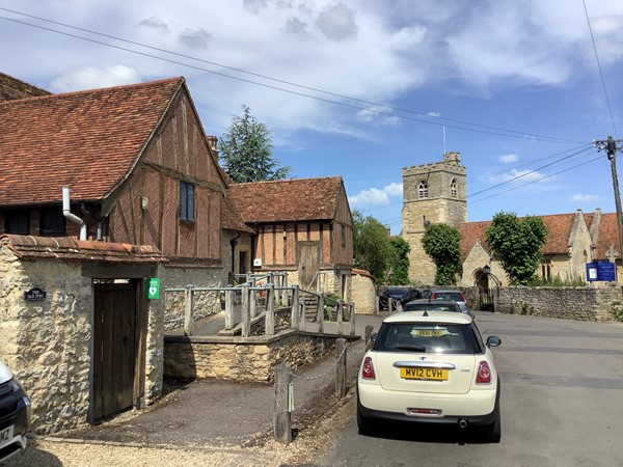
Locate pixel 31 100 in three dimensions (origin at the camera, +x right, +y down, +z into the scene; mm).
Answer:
(-8264, -3940, 15297)

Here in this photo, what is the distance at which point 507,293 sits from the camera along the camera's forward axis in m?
34.0

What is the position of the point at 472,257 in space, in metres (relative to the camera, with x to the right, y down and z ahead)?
(15.23, 2.30, 48.84)

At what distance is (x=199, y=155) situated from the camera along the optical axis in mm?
15664

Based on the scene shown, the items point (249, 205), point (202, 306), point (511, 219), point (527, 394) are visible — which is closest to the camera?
point (527, 394)

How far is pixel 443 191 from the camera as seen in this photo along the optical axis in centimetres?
6012

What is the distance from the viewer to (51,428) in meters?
6.34

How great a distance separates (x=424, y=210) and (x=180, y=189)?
49731 millimetres

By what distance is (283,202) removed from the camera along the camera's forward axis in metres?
25.0

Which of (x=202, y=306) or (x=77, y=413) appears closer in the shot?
(x=77, y=413)

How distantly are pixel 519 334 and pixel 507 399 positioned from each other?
11.3 meters

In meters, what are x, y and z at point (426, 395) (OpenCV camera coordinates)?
(1.34, 1.90, 6.07)

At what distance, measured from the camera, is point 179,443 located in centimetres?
625

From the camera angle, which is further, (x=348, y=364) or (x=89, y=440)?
(x=348, y=364)

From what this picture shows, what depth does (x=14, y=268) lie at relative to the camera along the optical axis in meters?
5.91

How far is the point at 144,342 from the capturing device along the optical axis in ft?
27.0

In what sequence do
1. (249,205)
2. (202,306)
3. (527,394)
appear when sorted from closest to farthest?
(527,394), (202,306), (249,205)

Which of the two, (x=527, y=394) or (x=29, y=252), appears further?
(x=527, y=394)

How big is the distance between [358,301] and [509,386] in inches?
771

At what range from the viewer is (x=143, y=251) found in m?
8.28

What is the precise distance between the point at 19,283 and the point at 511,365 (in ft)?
34.1

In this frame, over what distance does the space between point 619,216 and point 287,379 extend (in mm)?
25226

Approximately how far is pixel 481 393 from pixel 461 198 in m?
59.6
